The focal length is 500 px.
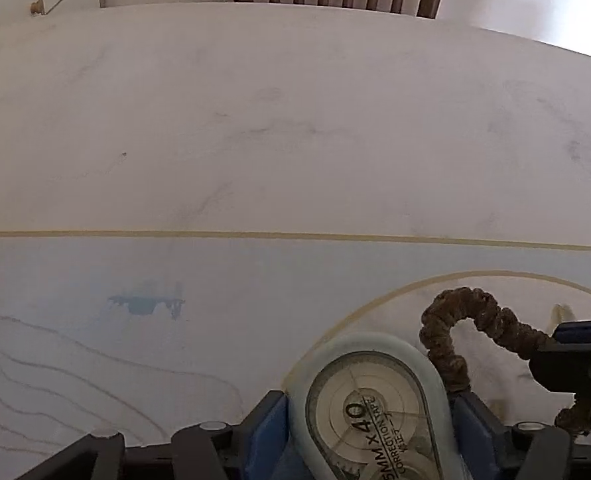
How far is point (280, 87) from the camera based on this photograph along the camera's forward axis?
1.108 ft

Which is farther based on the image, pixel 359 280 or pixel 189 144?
pixel 189 144

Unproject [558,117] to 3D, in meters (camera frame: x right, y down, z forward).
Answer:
(0.199, -0.100, 0.339)

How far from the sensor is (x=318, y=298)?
21.9 cm

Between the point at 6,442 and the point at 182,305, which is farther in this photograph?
the point at 182,305

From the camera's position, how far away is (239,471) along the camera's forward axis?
0.321 ft

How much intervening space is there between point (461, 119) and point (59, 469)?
316 mm

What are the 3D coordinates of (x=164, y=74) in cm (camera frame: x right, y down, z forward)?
(-10.0, -12.3, 34.8)

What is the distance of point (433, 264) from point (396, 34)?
0.867 feet

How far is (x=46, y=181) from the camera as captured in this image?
0.270m

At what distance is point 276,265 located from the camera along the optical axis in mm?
231

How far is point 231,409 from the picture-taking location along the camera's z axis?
0.599ft

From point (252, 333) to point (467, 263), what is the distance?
0.111 metres

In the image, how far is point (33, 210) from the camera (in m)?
0.253

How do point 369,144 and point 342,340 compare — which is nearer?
point 342,340

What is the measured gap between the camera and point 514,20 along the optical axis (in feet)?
3.514

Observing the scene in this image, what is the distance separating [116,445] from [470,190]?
23.8 centimetres
